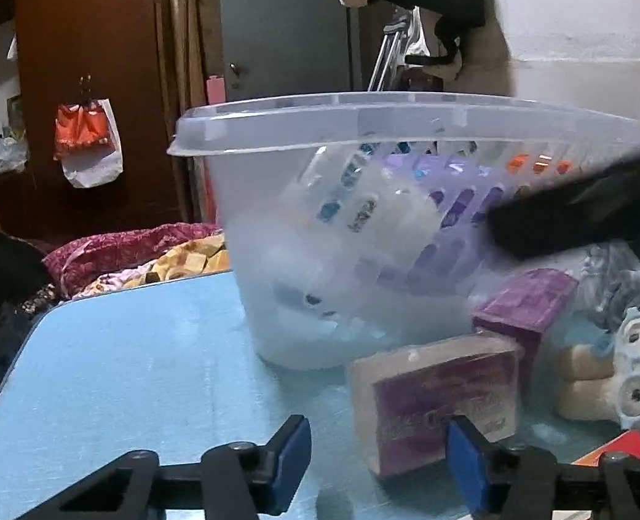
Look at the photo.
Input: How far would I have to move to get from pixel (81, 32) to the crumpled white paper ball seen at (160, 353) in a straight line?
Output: Crumpled white paper ball not visible
